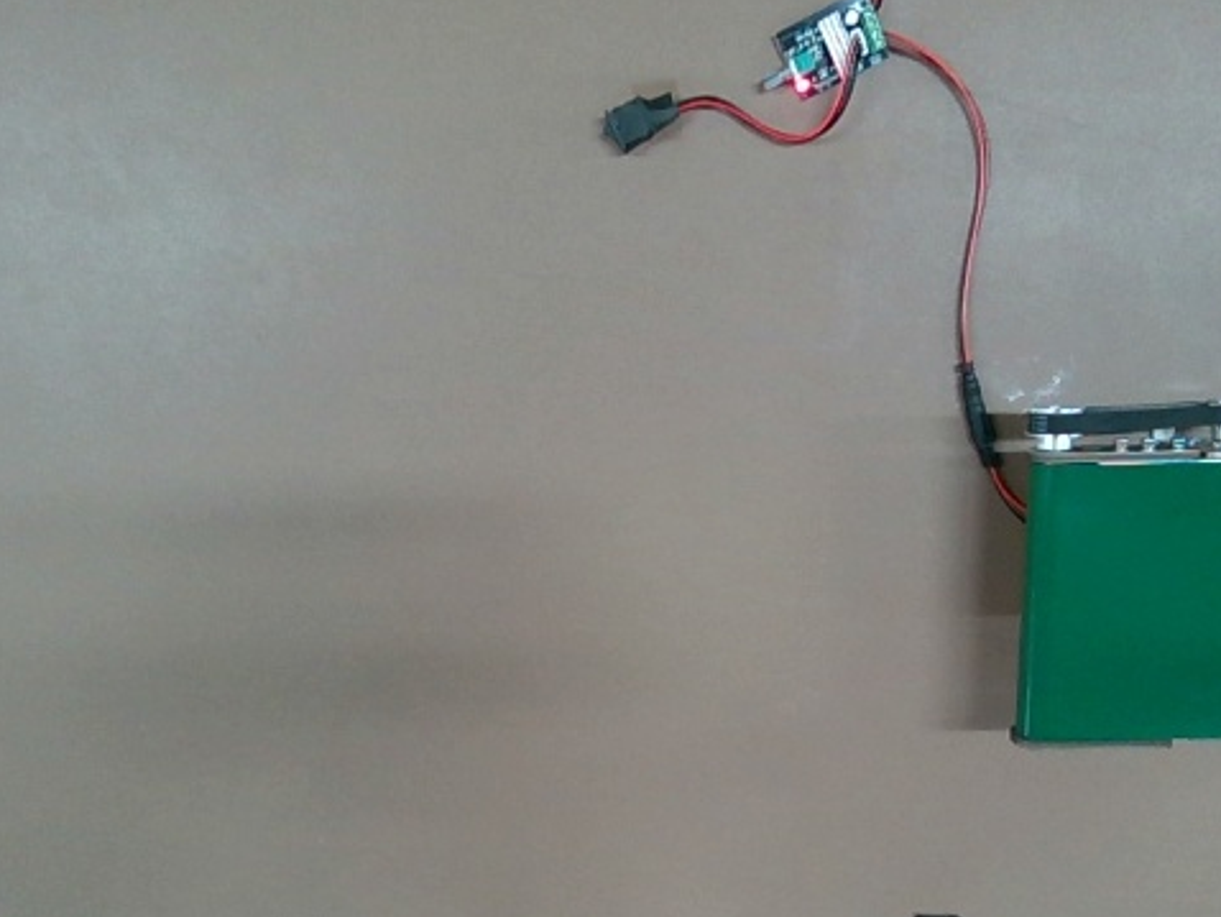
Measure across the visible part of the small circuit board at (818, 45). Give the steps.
True size ≈ 3.5 cm
Edges: (805, 19), (837, 83)
Size in the image = √((837 − 805)² + (83 − 19)²) = 72 px
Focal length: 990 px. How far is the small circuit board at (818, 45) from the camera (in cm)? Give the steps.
Distance = focal length × true size ÷ size in the image = 990 × 3.5 ÷ 72 = 48.1 cm
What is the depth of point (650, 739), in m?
0.607
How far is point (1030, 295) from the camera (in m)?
0.537
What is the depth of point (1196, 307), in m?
0.536
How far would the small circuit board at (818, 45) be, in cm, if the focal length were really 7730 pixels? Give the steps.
Distance = focal length × true size ÷ size in the image = 7730 × 3.5 ÷ 72 = 375.8 cm
